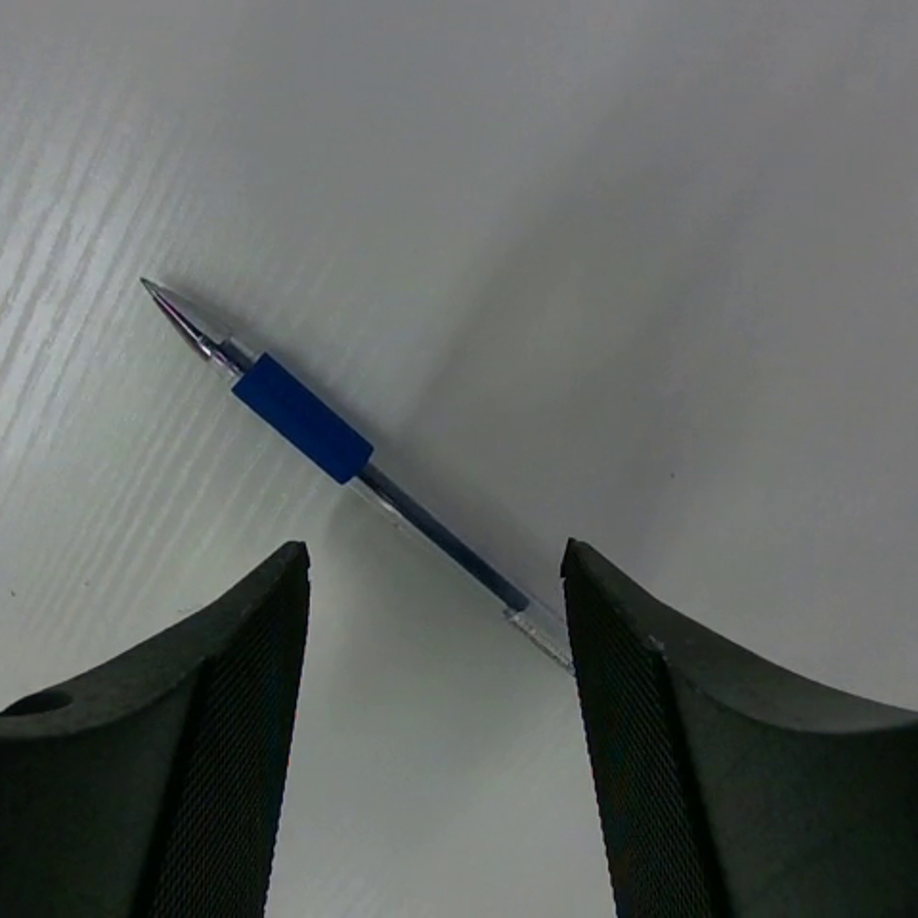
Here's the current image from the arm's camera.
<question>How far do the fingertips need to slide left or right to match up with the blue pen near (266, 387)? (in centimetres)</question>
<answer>left: 3.3</answer>
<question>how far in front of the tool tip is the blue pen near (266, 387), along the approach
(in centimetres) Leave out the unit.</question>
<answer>2.5</answer>
